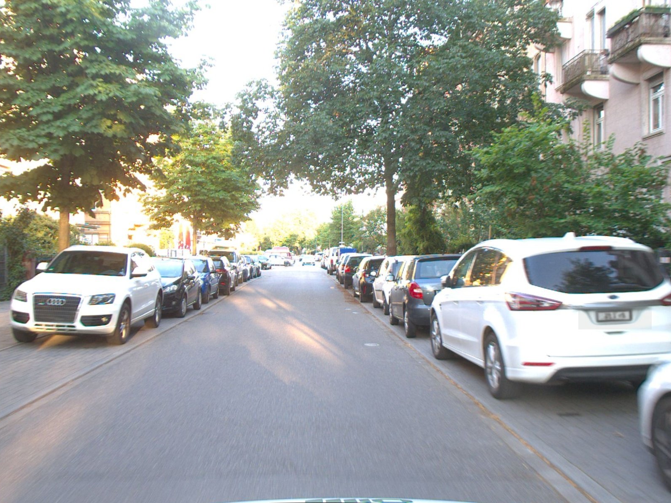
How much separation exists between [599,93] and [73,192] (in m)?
19.6

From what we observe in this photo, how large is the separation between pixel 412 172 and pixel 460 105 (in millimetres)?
3079

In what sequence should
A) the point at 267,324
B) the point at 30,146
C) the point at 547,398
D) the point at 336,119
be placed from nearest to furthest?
1. the point at 547,398
2. the point at 30,146
3. the point at 267,324
4. the point at 336,119

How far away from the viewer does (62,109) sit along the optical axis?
13912 millimetres

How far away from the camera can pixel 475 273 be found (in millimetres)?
8444

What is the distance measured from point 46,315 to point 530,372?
792 centimetres

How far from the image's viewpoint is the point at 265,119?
2455 centimetres

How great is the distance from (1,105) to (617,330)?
13.3 meters

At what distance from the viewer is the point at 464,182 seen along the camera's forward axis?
2380 centimetres

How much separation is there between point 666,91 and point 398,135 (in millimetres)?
8689

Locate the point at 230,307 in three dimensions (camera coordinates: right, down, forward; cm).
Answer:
(-328, 165, 2104)

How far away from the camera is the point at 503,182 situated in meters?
16.5

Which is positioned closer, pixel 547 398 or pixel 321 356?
pixel 547 398

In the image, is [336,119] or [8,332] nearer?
[8,332]

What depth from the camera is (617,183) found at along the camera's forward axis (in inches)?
575

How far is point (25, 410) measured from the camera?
22.7 feet

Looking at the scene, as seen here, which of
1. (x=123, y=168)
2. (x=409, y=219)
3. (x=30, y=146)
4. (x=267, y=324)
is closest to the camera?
(x=30, y=146)

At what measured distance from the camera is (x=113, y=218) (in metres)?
61.4

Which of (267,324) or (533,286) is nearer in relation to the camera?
(533,286)

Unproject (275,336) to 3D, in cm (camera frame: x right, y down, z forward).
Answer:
(-115, 155, 1297)

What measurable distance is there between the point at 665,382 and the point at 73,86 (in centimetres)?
1340

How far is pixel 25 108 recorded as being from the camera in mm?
13539

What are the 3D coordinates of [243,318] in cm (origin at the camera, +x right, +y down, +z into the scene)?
(-234, 161, 1712)
